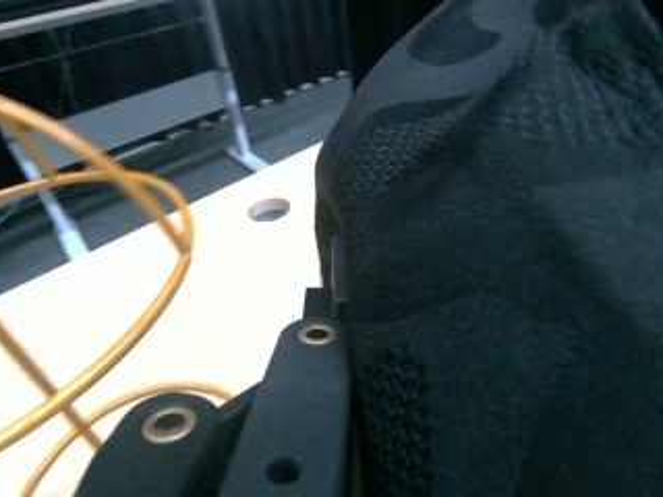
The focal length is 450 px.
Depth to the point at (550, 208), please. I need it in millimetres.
approx. 64 mm
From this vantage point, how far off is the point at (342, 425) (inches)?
approx. 2.4 in
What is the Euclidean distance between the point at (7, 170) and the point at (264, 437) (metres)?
approx. 1.864 m
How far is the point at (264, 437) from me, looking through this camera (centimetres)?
approx. 5.8 cm
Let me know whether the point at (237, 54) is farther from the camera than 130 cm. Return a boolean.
true
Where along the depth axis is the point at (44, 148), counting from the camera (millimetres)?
approx. 1467 mm
